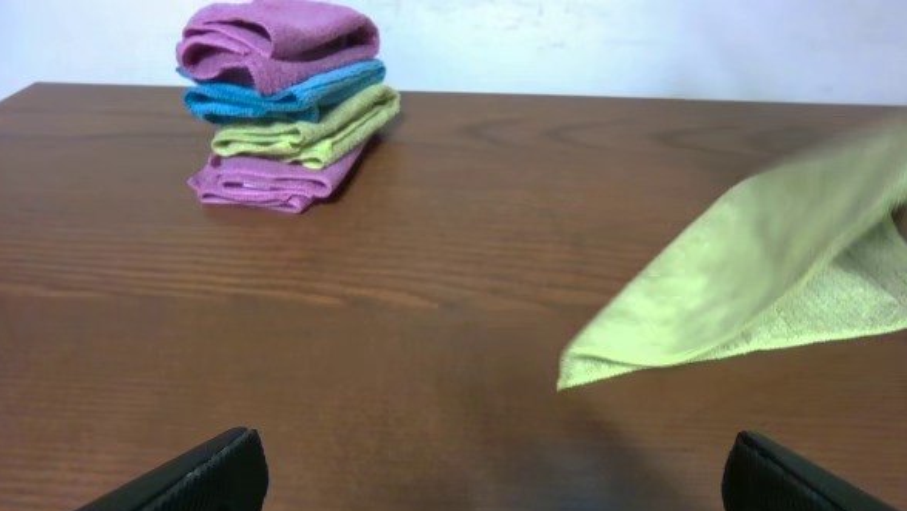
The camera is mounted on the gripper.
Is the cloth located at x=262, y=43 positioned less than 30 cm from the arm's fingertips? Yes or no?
no

